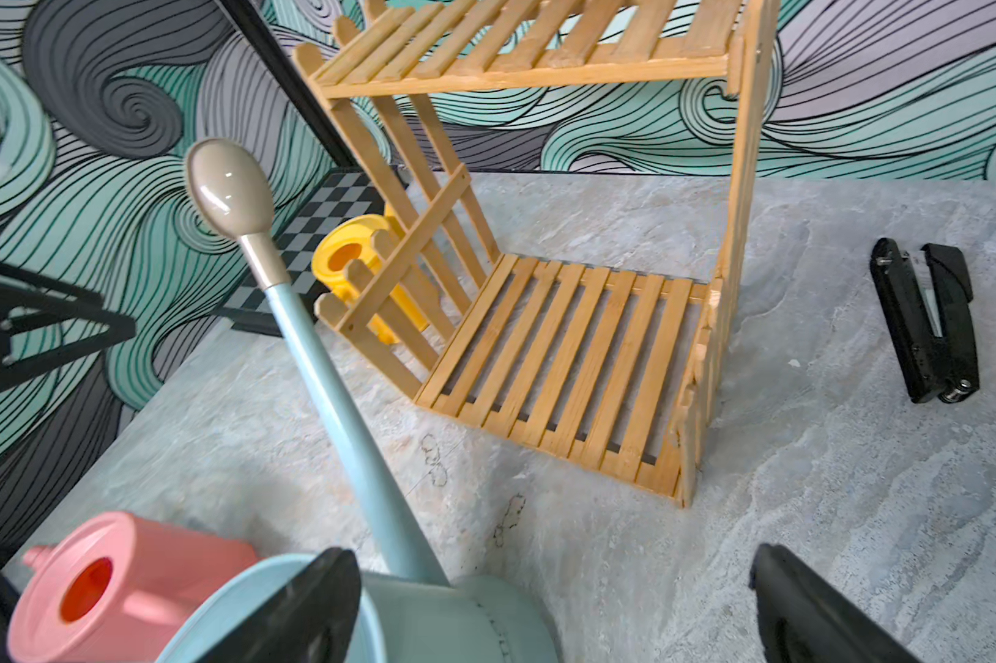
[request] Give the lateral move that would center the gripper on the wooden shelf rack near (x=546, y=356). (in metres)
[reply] left 0.003
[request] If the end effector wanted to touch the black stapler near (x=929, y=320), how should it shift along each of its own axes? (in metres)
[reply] right 0.315, down 0.056, forward 0.250
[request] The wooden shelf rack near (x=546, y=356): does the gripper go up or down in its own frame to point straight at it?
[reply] down
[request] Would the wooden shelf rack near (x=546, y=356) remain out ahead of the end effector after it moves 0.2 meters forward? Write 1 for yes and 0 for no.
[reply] 1
